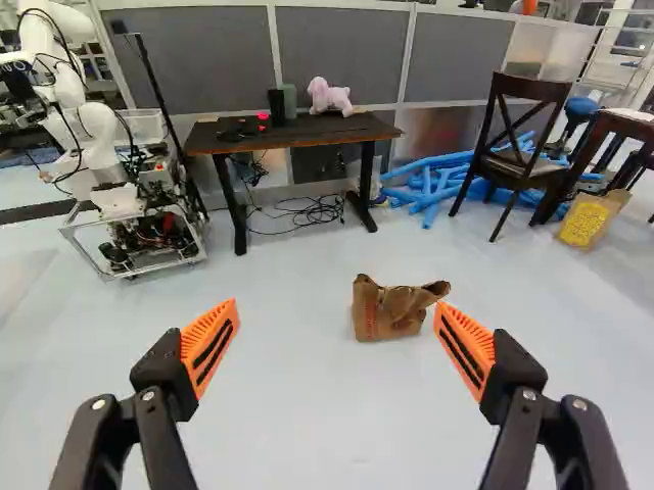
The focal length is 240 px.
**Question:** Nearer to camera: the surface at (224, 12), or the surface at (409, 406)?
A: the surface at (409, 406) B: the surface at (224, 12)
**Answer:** A

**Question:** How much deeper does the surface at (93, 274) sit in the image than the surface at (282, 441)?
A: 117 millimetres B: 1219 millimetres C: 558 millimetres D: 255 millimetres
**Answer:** C

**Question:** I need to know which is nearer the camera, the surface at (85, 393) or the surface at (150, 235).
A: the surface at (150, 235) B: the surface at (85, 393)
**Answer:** B

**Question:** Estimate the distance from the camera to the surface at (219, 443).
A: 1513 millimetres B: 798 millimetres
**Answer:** B

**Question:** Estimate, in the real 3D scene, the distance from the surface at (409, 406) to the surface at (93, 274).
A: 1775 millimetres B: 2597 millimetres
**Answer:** A

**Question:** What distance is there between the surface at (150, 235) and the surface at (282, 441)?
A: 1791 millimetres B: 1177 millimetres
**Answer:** B

